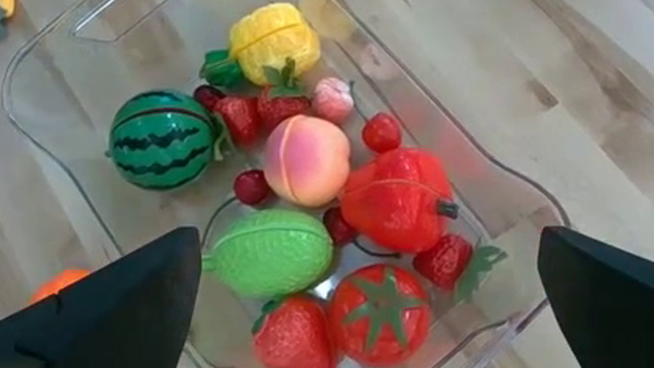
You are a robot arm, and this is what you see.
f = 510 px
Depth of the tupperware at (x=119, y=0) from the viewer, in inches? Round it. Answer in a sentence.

Measured from the camera, the tupperware at (x=119, y=0) is 15 in away.

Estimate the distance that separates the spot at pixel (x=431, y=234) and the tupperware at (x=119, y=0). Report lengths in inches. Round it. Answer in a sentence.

The spot at pixel (x=431, y=234) and the tupperware at (x=119, y=0) sit about 11 in from each other.

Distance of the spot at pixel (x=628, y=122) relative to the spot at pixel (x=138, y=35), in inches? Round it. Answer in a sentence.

The straight-line distance between the spot at pixel (x=138, y=35) and the spot at pixel (x=628, y=122) is 13 in.

